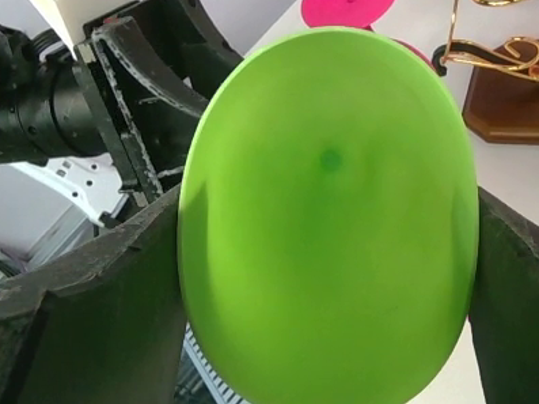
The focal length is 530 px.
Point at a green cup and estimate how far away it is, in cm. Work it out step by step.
Pixel: (327, 207)
Endpoints: (179, 221), (476, 230)
Size in pixels = √((476 − 179)² + (230 − 221)²) = 297 px
Physical size ≈ 6.6 cm
Depth = focal length × physical size / size in pixels = 530 × 6.6 / 297 = 11.8 cm
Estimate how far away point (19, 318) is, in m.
0.061
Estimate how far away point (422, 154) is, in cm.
11.8
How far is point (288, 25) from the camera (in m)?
0.879
